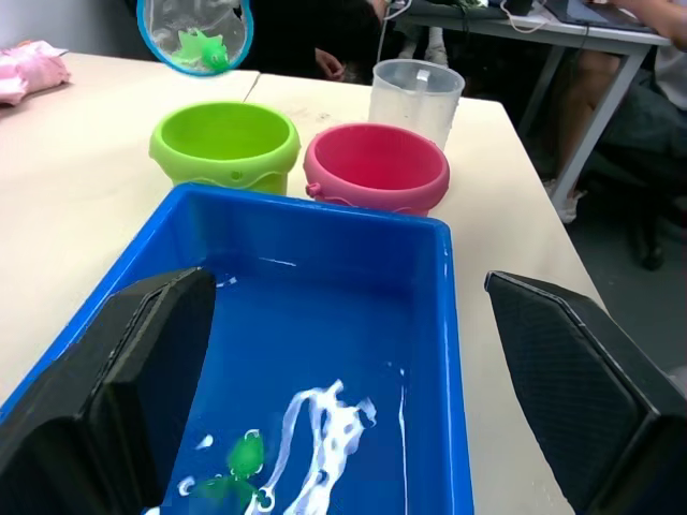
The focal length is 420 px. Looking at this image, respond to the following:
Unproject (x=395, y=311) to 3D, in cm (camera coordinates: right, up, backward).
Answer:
(3.9, -3.4, -28.7)

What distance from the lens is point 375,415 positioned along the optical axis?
0.22m

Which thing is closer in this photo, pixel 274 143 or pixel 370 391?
pixel 370 391

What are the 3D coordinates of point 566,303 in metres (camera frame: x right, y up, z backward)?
(0.040, -0.007, -0.073)

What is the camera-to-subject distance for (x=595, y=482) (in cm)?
6.4

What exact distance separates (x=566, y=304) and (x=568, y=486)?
0.100ft

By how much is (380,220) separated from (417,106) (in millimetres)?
174

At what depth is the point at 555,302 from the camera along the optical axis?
0.243ft

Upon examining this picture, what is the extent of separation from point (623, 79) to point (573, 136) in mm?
247

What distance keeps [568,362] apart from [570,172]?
55.14 inches

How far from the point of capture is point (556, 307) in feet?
0.24

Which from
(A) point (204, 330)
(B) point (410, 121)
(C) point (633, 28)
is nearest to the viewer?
(A) point (204, 330)

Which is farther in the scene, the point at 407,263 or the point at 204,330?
the point at 407,263

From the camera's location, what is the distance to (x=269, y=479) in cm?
19.1

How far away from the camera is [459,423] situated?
16.7 centimetres

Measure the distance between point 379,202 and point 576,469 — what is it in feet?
0.72

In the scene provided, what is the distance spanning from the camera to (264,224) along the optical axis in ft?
0.93

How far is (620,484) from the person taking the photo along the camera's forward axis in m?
0.06

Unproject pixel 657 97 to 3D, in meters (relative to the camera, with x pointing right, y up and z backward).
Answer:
(0.873, 0.452, -1.126)

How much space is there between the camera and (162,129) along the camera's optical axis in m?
0.31

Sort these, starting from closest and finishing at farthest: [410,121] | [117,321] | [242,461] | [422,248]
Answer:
[117,321] → [242,461] → [422,248] → [410,121]

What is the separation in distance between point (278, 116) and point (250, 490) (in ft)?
0.86

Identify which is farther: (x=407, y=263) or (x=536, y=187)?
(x=536, y=187)
